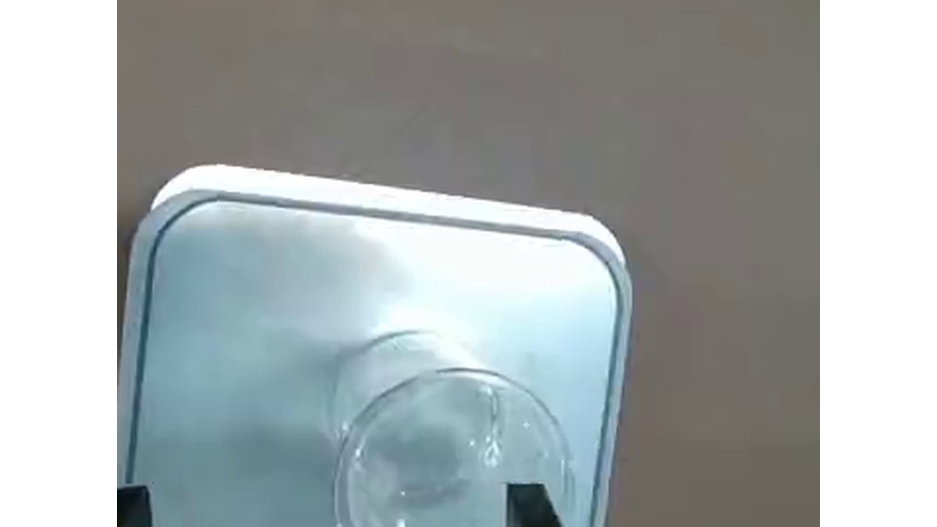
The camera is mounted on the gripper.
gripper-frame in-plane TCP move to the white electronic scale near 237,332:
left 1.2 in, up 0.8 in
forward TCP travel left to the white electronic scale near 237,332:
2.3 in
